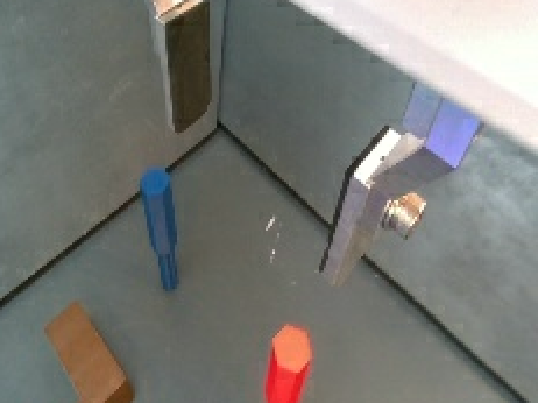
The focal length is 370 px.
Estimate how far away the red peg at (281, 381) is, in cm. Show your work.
Actual size: about 2.0 cm
Edges: (269, 379), (303, 385)
Apparent size = sqrt((303 - 269)^2 + (385 - 379)^2) = 35 px
Distance = focal length * actual size / apparent size = 370 * 2.0 / 35 = 21.1 cm
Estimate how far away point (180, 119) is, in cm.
17.7
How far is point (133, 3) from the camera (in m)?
0.373
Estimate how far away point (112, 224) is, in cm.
37.5
